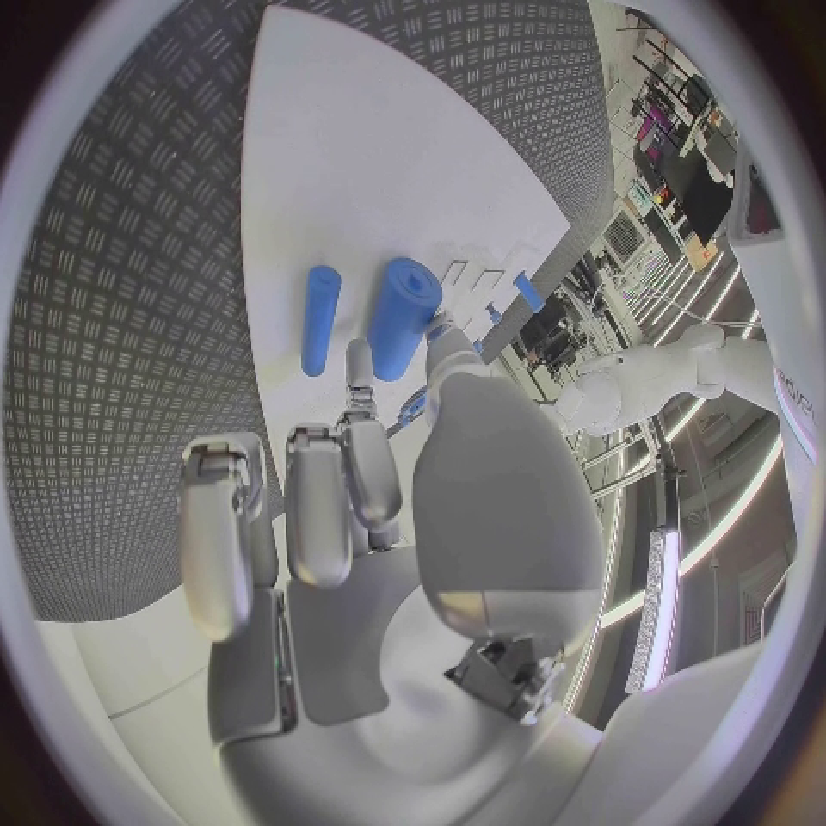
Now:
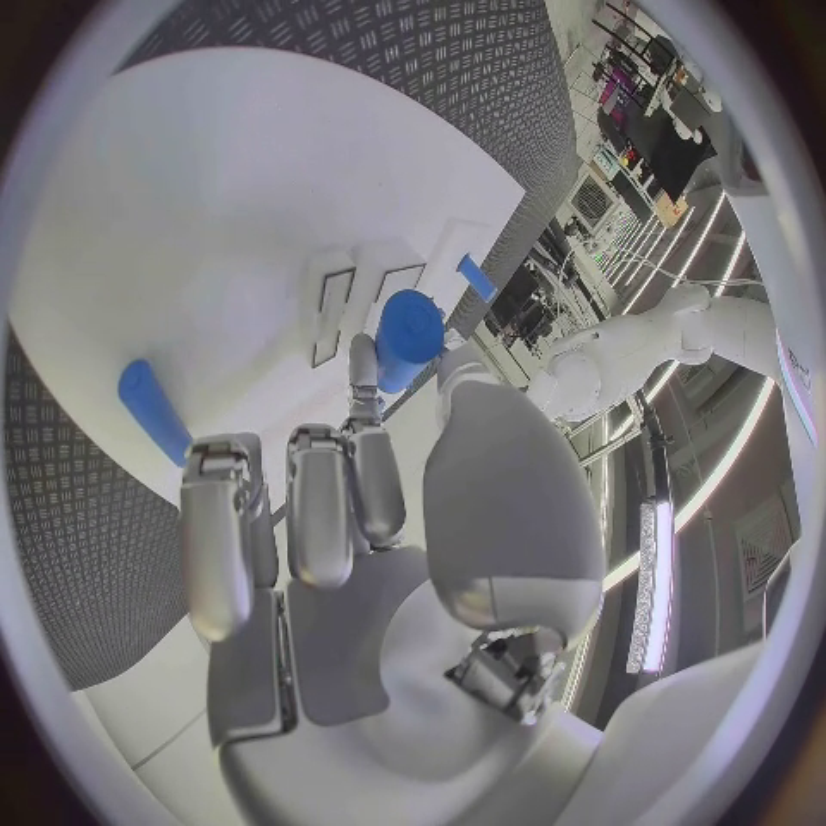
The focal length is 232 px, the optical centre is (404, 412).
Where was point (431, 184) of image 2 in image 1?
[514, 213]
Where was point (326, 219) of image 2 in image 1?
[457, 221]
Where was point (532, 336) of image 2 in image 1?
[556, 363]
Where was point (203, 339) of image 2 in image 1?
[364, 275]
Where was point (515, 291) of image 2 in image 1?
[544, 317]
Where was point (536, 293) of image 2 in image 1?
[563, 321]
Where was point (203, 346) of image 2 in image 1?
[361, 280]
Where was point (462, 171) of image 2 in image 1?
[533, 206]
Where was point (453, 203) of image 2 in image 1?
[523, 229]
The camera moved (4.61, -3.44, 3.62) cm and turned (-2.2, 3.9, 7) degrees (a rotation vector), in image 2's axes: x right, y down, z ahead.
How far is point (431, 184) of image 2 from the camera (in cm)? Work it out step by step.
In image 1: (514, 213)
Lens distortion: too large to triangulate
Depth ≈ 11.3 cm
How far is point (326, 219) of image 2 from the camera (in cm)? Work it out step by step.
In image 1: (457, 221)
Lens distortion: too large to triangulate
Depth ≈ 8.4 cm
